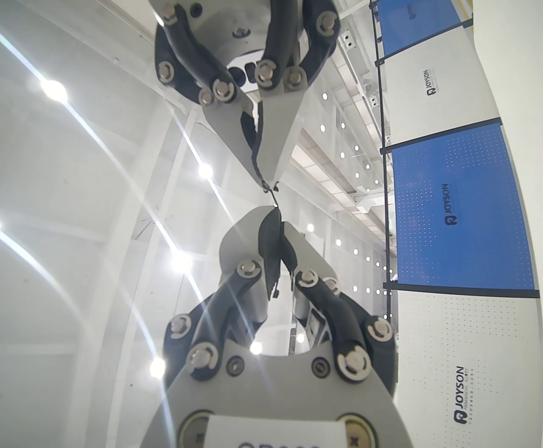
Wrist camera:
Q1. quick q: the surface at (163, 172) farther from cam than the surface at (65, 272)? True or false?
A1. True.

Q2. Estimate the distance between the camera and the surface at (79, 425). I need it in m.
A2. About 2.93 m from the camera.

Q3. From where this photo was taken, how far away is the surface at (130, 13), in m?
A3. Estimated at 2.99 m.

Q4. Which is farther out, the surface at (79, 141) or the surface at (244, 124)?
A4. The surface at (79, 141) is the more distant one.

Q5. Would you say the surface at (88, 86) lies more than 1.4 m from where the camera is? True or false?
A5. True.

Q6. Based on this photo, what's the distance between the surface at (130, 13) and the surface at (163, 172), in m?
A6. Close to 2.66 m.

